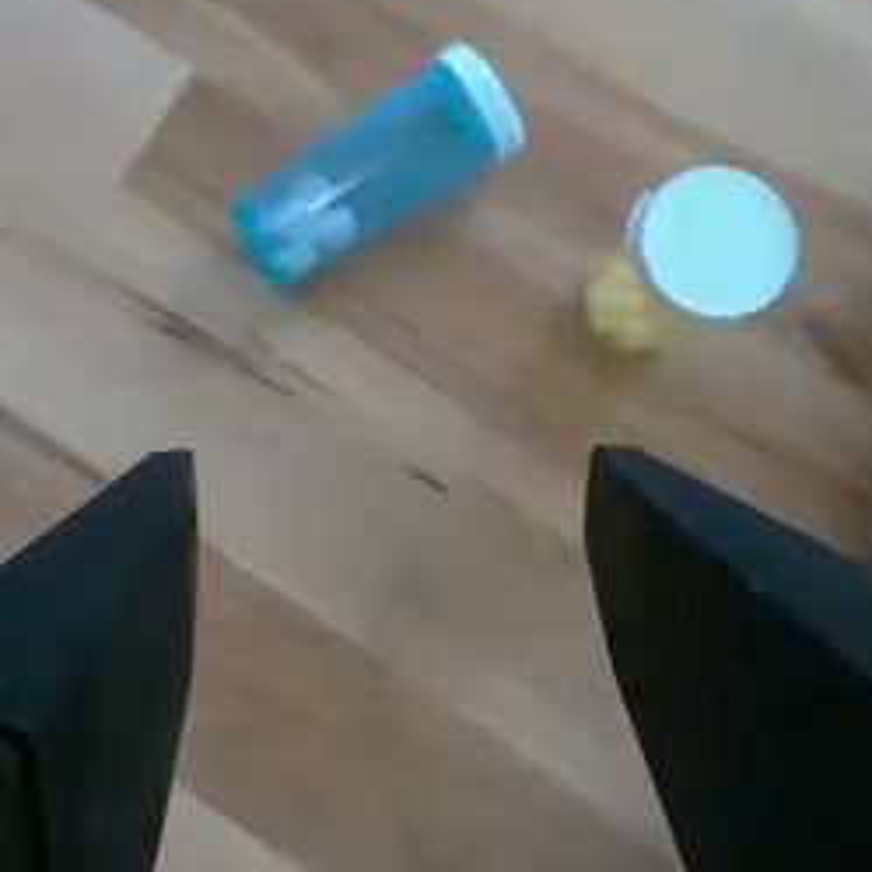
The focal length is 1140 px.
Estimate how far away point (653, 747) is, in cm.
9.2
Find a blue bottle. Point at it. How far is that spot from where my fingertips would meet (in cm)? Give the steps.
Where the fingertips would meet: pixel (414, 493), depth ≈ 10.9 cm
Blue bottle: pixel (400, 159), depth ≈ 24.2 cm
Ahead = object depth - fingertip depth = 24.2 - 10.9 = 13.3 cm
Right of the fingertips ≈ 1.0 cm
Down from the fingertips ≈ -4.9 cm
Distance = √(ahead² + right² + down²) = √(13.3² + 1.0² + (-4.9)²) = 14.2 cm
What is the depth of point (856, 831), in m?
0.06
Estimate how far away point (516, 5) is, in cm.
26.2
